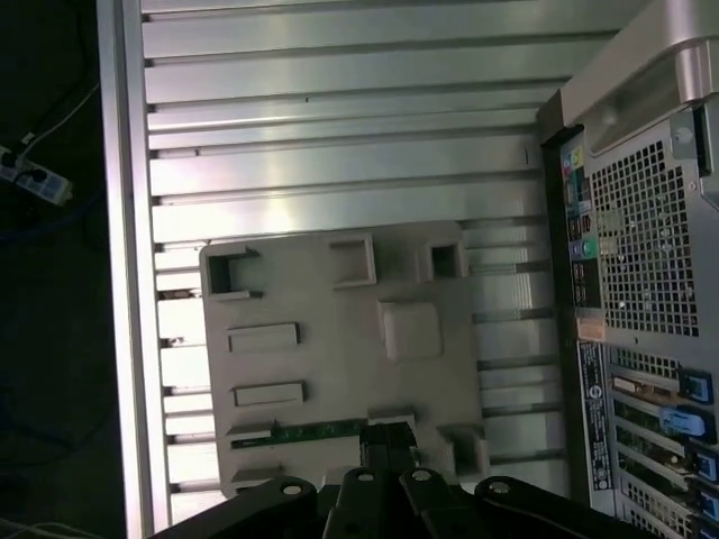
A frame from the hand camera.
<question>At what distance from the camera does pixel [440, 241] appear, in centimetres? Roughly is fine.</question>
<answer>about 33 cm</answer>
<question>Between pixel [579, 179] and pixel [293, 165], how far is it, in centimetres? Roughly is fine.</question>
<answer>about 23 cm</answer>
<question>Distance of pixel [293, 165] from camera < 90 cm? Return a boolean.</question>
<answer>true</answer>
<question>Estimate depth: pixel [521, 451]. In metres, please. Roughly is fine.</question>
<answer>about 0.37 m</answer>
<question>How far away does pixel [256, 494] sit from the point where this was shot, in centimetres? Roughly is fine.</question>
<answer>about 11 cm</answer>
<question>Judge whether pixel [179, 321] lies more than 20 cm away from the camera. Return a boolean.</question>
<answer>true</answer>
